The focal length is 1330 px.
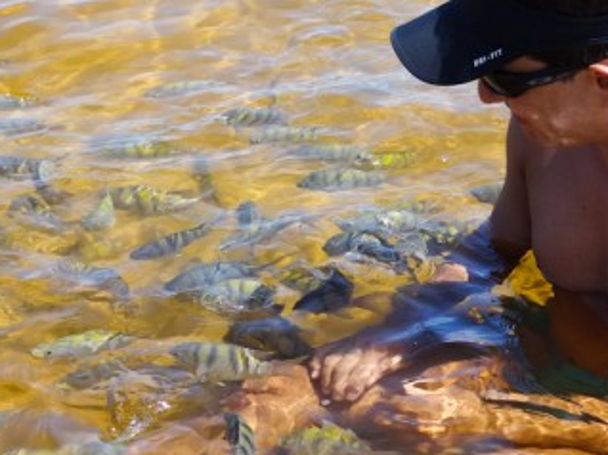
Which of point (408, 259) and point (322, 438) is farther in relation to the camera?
point (408, 259)

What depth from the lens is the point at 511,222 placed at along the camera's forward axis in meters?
5.13

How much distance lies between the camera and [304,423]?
461cm

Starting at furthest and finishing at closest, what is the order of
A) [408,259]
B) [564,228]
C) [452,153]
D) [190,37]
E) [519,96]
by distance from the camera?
[190,37] > [452,153] > [408,259] > [564,228] > [519,96]

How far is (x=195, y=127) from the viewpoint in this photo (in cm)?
775

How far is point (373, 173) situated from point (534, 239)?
2.10 metres

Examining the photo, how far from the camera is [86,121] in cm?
793

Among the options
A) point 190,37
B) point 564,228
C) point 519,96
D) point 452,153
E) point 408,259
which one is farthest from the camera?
point 190,37

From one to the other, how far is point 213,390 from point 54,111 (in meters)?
3.59

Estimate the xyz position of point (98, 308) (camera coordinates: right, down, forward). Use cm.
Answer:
(-88, 35, 576)

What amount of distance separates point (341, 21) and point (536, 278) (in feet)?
14.6

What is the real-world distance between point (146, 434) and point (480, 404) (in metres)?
1.20

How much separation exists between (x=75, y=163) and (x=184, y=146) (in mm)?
609

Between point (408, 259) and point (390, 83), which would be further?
point (390, 83)

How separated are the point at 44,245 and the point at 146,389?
157 cm

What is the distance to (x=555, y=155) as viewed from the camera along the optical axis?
4.69 metres

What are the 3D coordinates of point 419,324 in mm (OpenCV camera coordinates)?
(445, 372, 5097)

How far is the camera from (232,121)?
24.7ft

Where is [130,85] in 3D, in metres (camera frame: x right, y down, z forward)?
(-1.08, -0.89, 8.43)

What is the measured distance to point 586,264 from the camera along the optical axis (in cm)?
470

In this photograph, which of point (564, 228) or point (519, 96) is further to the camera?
point (564, 228)

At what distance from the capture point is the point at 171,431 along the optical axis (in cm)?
466

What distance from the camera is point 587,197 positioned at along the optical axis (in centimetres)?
457
